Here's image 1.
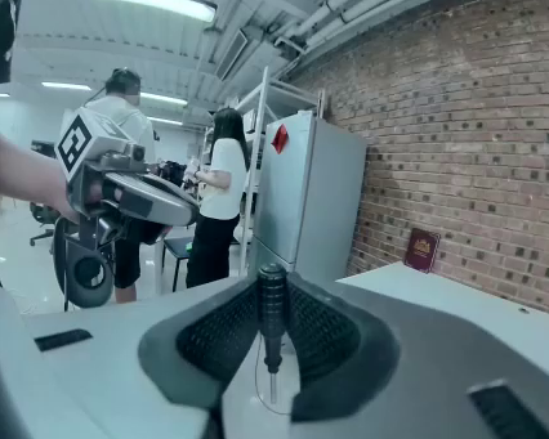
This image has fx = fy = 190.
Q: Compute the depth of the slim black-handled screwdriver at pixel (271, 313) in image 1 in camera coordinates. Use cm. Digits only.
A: 11.3
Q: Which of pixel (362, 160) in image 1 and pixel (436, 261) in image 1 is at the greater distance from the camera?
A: pixel (362, 160) in image 1
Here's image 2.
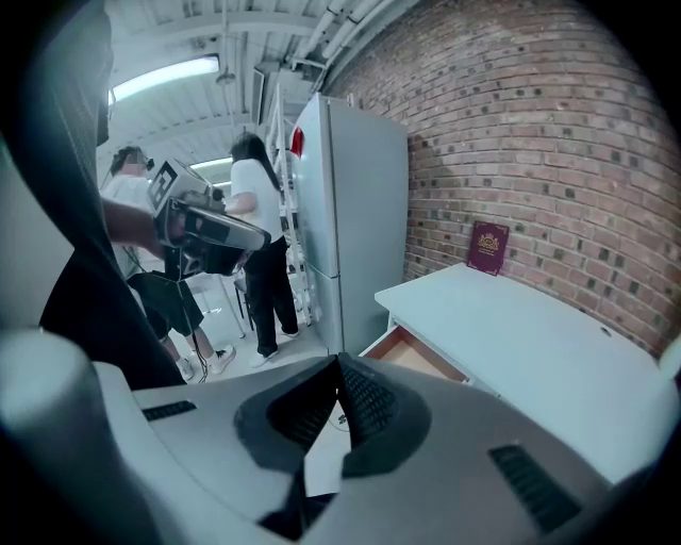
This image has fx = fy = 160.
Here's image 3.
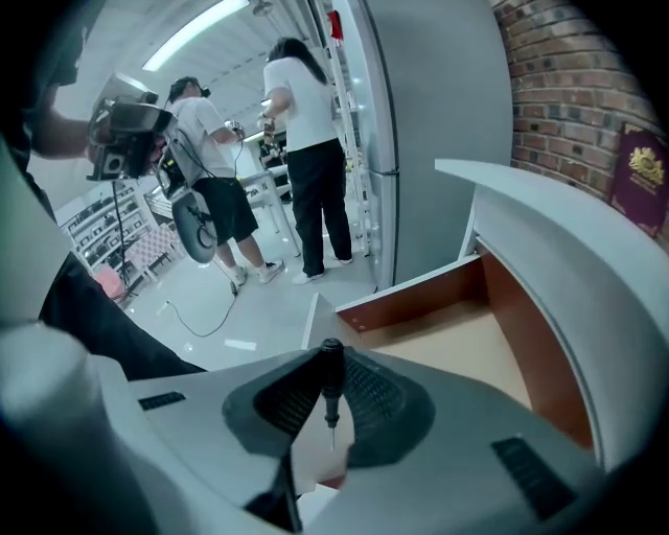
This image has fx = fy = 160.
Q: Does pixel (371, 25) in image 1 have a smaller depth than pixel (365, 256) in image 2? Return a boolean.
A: False
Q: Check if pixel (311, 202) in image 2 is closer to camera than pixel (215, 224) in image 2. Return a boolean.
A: False
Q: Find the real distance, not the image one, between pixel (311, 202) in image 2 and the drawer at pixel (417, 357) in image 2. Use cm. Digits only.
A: 83.2
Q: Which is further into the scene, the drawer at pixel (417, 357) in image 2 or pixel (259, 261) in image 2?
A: pixel (259, 261) in image 2
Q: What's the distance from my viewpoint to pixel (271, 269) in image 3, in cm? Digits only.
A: 125.1
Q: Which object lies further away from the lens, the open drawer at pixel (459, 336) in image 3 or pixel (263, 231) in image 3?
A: pixel (263, 231) in image 3
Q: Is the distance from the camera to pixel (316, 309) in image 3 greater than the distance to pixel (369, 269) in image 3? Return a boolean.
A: False
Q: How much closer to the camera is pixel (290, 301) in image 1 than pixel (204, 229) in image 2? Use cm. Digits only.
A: 4.7
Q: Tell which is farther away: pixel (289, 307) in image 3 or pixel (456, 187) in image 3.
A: pixel (289, 307) in image 3
